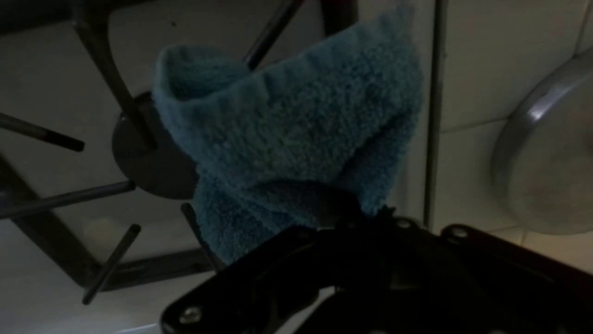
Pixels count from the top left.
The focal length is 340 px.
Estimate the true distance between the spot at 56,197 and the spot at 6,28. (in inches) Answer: Roughly 4.2 in.
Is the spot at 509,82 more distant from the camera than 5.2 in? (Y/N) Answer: Y
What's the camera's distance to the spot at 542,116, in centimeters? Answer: The depth is 21.6 cm.
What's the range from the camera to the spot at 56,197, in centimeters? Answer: It's 22.7 cm away.
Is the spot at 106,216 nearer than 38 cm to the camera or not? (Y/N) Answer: Y
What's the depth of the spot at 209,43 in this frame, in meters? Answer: The spot at 209,43 sits about 0.197 m away.
